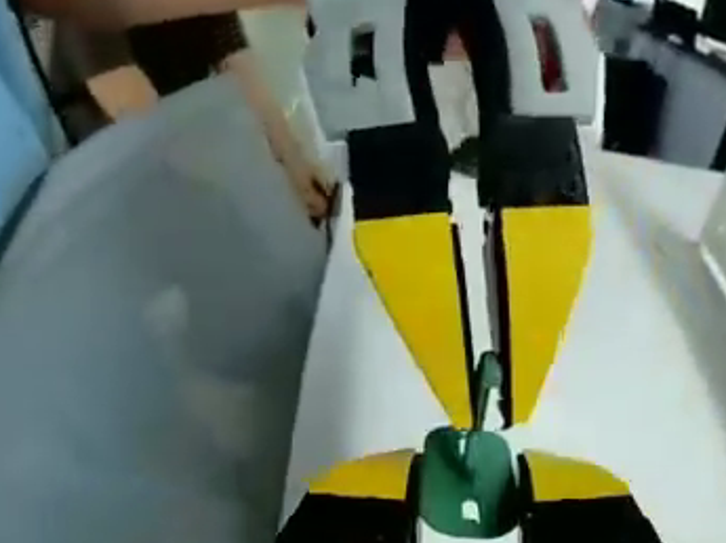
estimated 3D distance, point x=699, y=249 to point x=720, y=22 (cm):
261.6
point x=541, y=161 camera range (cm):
8.8
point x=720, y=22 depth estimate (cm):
170.6
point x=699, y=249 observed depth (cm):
38.8
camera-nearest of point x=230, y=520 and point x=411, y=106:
point x=411, y=106
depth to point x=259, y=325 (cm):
30.9
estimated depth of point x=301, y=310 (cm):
35.0
